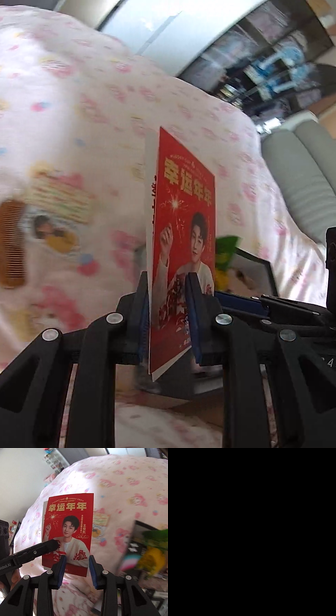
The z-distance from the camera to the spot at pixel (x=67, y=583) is 0.267 metres.
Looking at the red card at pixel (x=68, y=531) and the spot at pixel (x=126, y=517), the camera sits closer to the red card at pixel (x=68, y=531).
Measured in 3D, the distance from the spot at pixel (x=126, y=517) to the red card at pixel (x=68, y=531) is 0.260 metres.
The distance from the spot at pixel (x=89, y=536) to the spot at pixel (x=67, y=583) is 0.260 metres.
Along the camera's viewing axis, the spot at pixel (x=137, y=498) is 0.296 metres out.
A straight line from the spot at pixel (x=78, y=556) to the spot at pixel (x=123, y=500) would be 0.331 metres long.
